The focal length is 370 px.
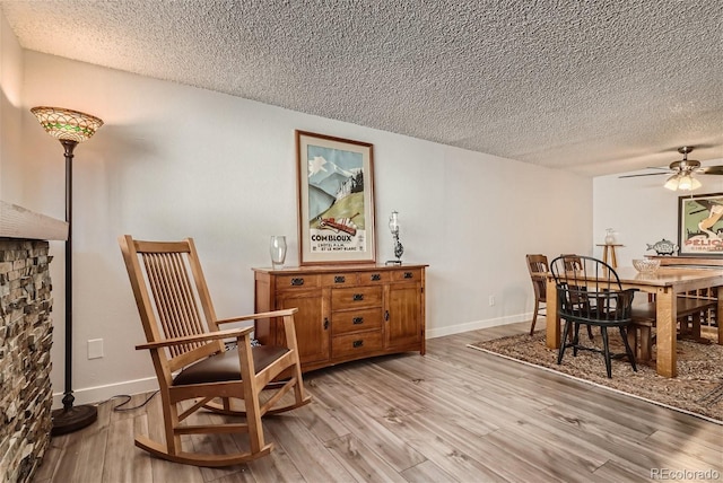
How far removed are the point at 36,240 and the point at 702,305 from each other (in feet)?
16.7

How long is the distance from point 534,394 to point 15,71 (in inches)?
149

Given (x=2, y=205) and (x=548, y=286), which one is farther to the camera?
(x=548, y=286)

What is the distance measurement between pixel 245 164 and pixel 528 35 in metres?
2.17

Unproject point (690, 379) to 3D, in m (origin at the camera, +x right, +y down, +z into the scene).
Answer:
(2.44, 1.02, 2.76)

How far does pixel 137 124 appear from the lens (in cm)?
264

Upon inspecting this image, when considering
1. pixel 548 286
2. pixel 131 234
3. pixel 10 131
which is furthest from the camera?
pixel 548 286

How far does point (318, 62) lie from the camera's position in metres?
2.44

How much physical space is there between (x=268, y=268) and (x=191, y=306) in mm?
830

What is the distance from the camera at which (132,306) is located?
2.58 metres

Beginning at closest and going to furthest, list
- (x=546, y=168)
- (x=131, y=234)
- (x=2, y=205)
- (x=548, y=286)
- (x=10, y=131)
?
(x=2, y=205), (x=10, y=131), (x=131, y=234), (x=548, y=286), (x=546, y=168)

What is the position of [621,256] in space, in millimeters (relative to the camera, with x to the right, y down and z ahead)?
(4047, 237, 5789)

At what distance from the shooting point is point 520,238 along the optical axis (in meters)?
5.07

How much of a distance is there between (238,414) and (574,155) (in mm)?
4727

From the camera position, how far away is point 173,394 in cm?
176

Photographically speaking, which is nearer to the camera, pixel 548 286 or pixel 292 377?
pixel 292 377

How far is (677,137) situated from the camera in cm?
394

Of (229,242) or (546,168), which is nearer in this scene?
(229,242)

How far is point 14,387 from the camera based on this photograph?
135cm

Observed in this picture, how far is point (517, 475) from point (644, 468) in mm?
592

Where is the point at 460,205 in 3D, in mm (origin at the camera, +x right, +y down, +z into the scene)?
(1182, -425, 4453)

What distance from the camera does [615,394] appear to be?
2.53 metres

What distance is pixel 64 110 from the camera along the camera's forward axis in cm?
205
